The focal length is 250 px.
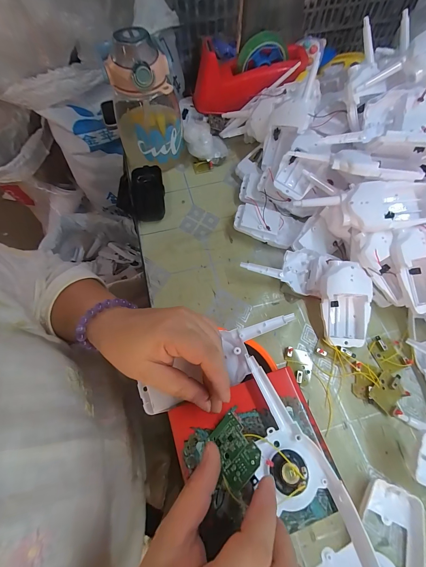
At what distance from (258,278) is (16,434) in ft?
1.011

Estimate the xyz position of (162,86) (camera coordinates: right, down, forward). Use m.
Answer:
(-0.073, -0.288, 0.372)

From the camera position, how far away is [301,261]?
372mm

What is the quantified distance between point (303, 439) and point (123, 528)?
0.787 feet

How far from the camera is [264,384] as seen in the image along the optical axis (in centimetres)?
22.2

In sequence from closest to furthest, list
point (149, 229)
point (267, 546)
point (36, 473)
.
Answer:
1. point (267, 546)
2. point (36, 473)
3. point (149, 229)

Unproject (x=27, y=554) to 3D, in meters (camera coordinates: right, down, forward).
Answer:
(-0.123, 0.181, 0.170)

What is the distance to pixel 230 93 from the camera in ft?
1.598

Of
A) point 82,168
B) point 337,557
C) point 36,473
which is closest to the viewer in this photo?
point 337,557

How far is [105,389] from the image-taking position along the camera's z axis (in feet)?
1.058

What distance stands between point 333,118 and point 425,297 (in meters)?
0.284

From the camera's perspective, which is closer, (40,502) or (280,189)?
(40,502)

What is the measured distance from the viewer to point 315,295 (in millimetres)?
357

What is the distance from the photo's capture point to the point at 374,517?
25.9cm

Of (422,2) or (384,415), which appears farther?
(422,2)

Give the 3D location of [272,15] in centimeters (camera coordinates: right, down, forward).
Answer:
(18.6, -84.2, 79.9)

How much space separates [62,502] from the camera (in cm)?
19.5

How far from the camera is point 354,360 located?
1.049ft

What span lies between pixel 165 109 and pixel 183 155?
9.0cm

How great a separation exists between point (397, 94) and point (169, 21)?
501 millimetres

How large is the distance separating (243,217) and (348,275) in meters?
0.166

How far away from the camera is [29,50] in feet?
1.759

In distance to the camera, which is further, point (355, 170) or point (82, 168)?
point (82, 168)
